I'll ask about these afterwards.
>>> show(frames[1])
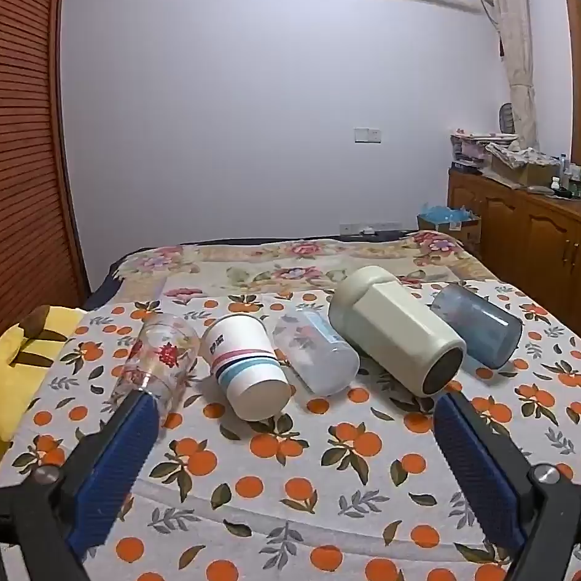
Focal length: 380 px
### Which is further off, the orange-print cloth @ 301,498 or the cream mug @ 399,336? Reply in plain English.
The cream mug lies farther out.

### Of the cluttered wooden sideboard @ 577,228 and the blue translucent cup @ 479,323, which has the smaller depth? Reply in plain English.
Pretty sure it's the blue translucent cup.

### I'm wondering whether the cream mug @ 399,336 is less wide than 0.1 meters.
yes

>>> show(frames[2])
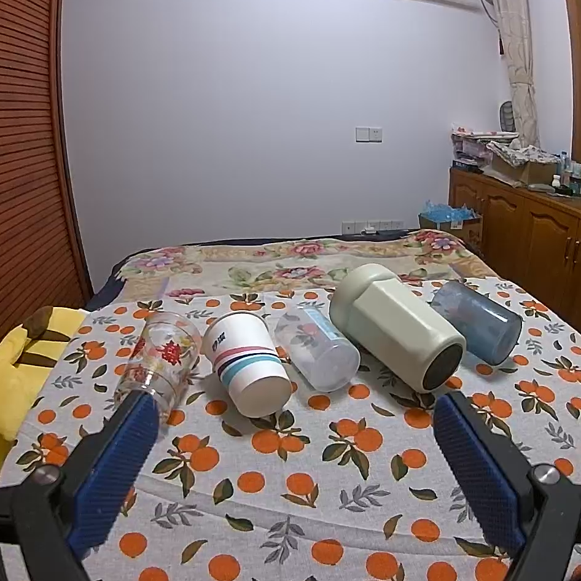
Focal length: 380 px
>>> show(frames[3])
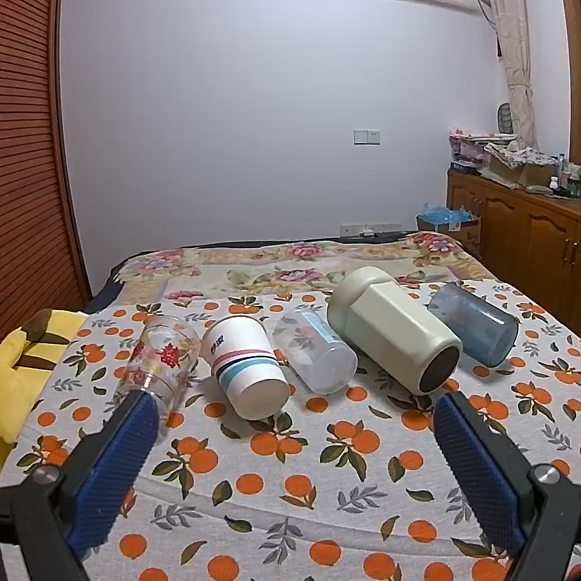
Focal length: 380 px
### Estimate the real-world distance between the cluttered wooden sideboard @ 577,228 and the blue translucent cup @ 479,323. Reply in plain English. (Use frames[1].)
The distance is about 1.383 meters.

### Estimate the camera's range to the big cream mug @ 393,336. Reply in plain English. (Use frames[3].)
Somewhere near 0.340 meters.

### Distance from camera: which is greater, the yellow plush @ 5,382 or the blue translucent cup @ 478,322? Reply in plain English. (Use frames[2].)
The yellow plush is the farther one.

